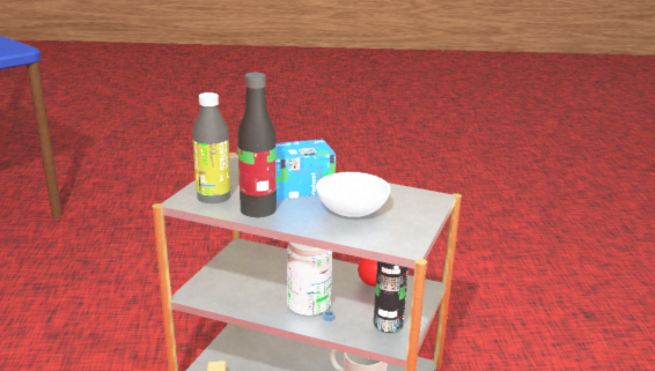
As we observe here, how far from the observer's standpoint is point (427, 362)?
4.609 feet

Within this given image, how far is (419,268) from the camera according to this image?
40.59 inches

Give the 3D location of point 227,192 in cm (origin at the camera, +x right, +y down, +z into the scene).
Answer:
(-17.0, 1.2, 120.5)

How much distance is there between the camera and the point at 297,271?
118.8 centimetres

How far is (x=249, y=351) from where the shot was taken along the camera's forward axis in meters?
1.431

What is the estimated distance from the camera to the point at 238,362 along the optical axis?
1401 mm

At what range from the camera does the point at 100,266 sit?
68.98 inches

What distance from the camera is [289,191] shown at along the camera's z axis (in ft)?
3.997

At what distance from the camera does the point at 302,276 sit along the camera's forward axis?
1.188 metres

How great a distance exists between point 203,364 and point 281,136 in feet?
4.331

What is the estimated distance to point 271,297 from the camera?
1.277m

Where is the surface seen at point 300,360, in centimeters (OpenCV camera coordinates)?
(-5.5, 35.3, 140.9)

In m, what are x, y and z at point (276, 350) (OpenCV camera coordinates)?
(-0.105, 0.340, 1.435)
